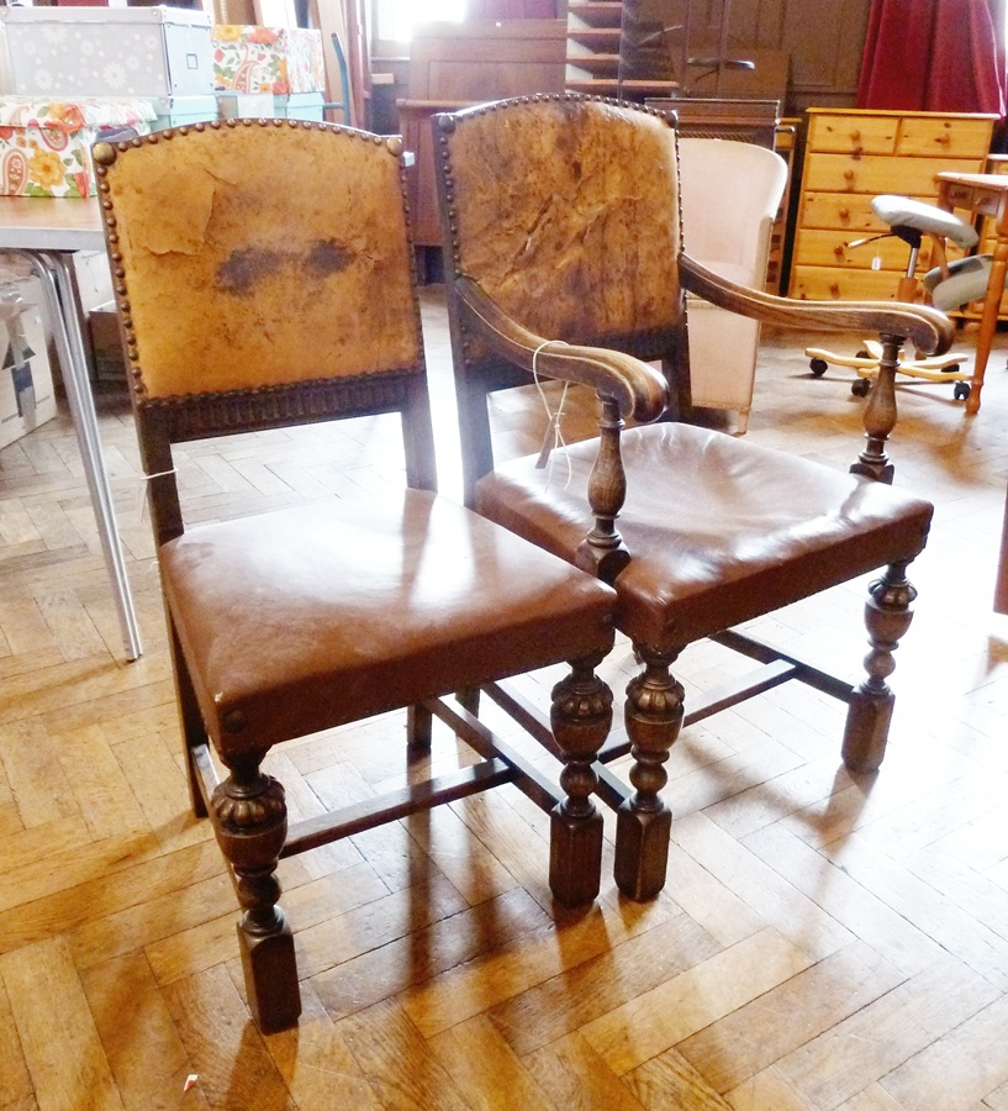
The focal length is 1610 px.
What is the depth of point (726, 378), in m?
3.903
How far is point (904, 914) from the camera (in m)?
2.277
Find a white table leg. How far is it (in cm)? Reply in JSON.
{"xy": [86, 428], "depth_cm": 265.6}
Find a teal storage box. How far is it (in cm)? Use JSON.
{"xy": [183, 110], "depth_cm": 333.3}
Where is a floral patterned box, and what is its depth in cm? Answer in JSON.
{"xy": [268, 59], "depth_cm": 414.7}
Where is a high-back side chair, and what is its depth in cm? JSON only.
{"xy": [330, 564], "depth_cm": 211.1}
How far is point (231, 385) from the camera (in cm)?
222.7
